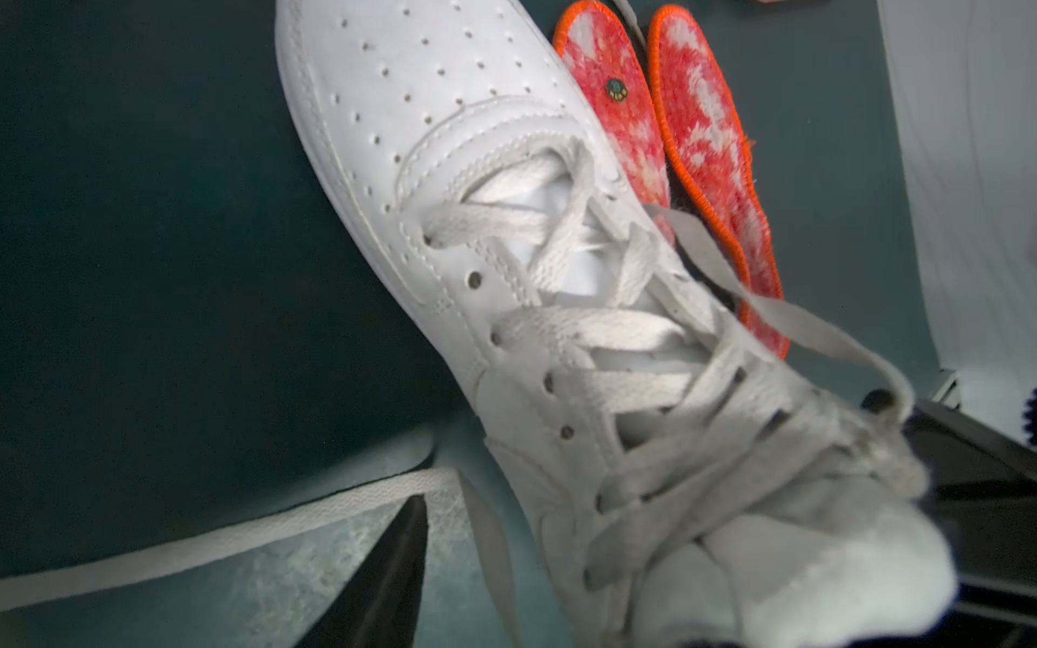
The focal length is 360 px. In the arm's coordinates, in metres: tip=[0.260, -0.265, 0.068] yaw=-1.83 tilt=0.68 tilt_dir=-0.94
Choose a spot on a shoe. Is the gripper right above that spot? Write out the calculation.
Shoe: pixel (498, 233)
Where the gripper would land: (447, 453)
Offset right in the image: about -0.007 m, ignoring height (the point only appears right of the landing spot because of the viewpoint)
Offset up in the image: about 0.070 m
Image right, in the arm's axes = (cos(yaw), sin(yaw)) = (cos(-1.83), sin(-1.83)) = (-0.256, -0.967)
Image up, in the arm's axes = (-sin(yaw), cos(yaw)) = (0.967, -0.256)
Move = offset right * image right + offset up * image up = -0.007 * (-0.256, -0.967) + 0.070 * (0.967, -0.256) = (0.069, -0.011) m
New position = tip + move = (0.260, -0.265) + (0.069, -0.011) = (0.329, -0.276) m
Length of the move = sqrt(0.069^2 + (-0.011)^2) = 0.070 m
Lined up (within 0.02 m)? 0.070 >= 0.02, so no
